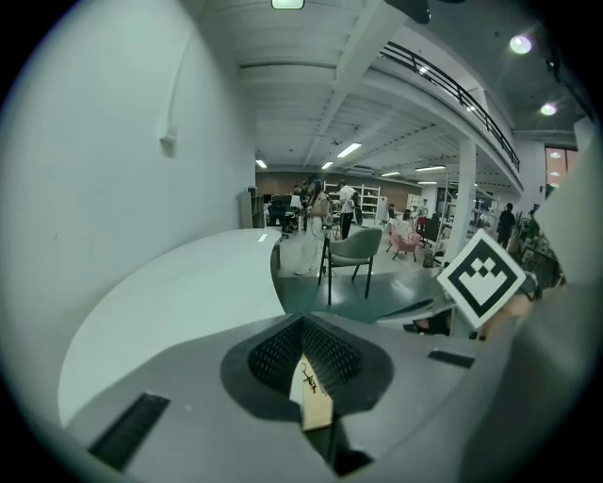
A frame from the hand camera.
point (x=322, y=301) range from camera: 137 centimetres
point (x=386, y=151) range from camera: 323 centimetres
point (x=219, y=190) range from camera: 108 centimetres
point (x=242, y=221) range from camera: 162 centimetres
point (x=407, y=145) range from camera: 257 centimetres
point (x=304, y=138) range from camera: 324 centimetres
